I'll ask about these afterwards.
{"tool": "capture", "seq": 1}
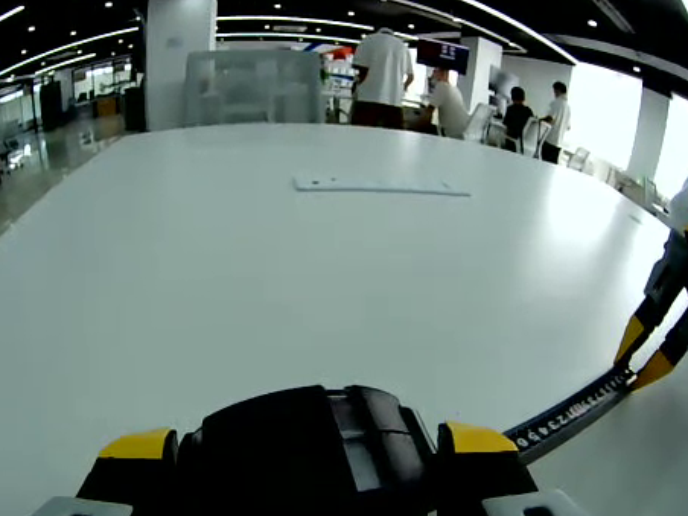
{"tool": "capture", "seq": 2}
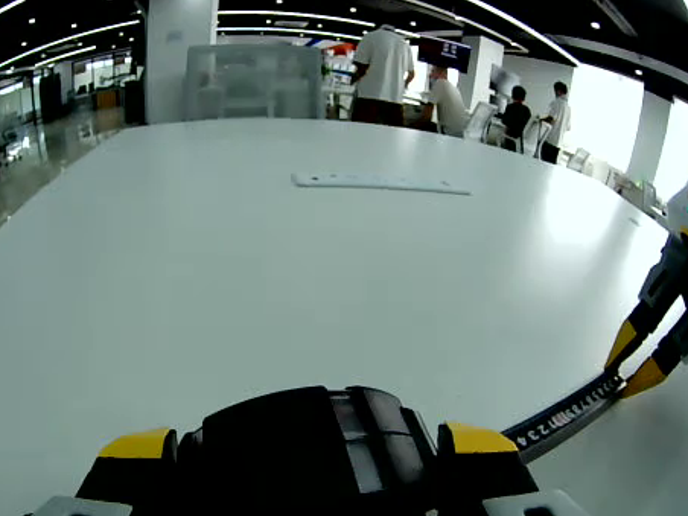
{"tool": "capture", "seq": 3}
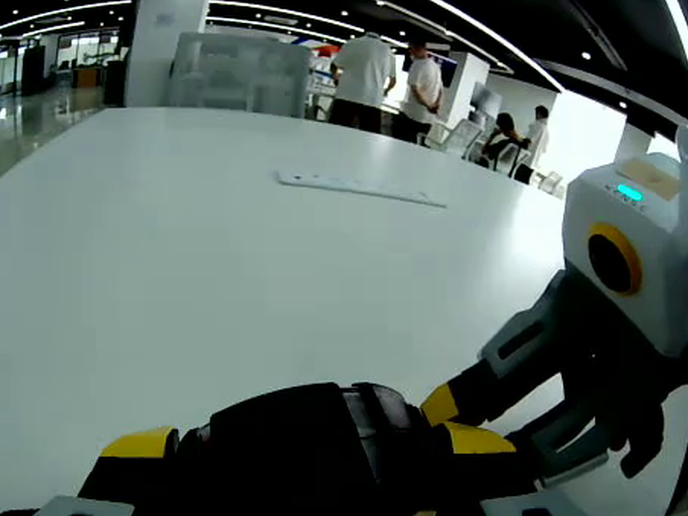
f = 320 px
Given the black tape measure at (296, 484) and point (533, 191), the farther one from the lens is point (533, 191).
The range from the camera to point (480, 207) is 63.4 cm.
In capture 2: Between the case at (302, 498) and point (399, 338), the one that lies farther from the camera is point (399, 338).
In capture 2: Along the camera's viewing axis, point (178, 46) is 357.3 cm out.
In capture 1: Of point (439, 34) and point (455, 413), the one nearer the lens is point (455, 413).
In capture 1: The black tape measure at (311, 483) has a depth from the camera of 6.1 cm.
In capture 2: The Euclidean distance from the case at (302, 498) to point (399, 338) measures 16.4 cm.
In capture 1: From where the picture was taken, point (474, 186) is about 57.8 cm away.
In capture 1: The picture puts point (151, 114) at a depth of 384.5 cm.
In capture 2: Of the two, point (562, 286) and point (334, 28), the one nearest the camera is point (562, 286).
